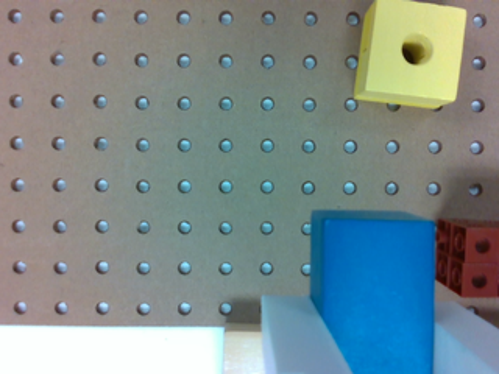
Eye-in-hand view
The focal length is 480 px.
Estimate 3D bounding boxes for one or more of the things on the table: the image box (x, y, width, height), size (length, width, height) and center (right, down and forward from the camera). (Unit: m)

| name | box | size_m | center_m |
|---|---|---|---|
| red block | [437, 220, 15, 34] | [0.018, 0.004, 0.015] | [0.114, 0.029, 0.286] |

